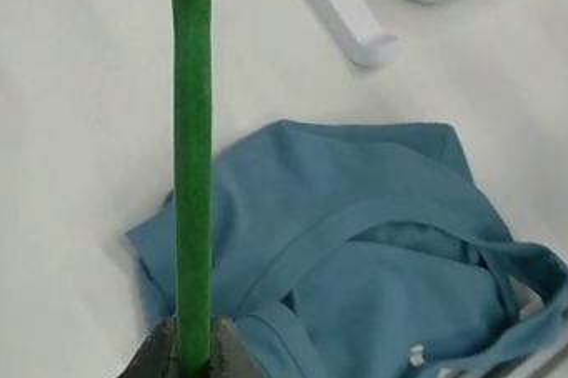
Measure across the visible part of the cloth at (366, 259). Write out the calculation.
Real size ≈ 21.2 cm
Endpoints: (262, 130), (452, 366)
Size in the image = √((452 − 262)² + (366 − 130)²) = 303 px
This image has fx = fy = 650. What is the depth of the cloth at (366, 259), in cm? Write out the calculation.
Distance from the camera = focal length × real size ÷ size in the image = 650 × 21.2 ÷ 303 = 45.5 cm
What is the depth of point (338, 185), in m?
0.446
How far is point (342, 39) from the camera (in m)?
0.518
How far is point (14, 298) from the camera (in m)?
0.402
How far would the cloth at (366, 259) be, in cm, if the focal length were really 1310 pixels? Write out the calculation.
Distance from the camera = focal length × real size ÷ size in the image = 1310 × 21.2 ÷ 303 = 91.7 cm
